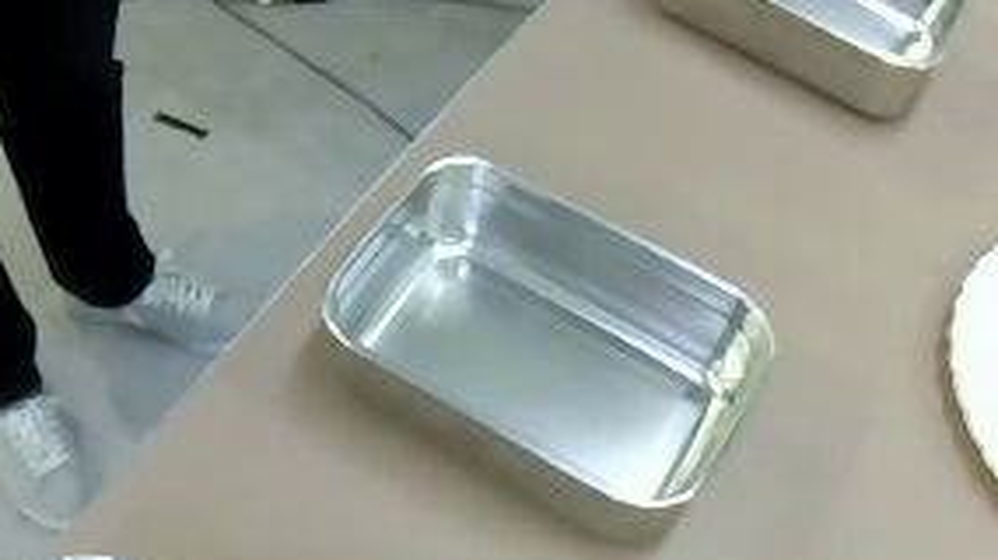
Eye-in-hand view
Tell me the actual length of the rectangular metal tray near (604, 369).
187 millimeters.

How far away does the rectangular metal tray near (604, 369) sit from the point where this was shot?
591 millimeters.

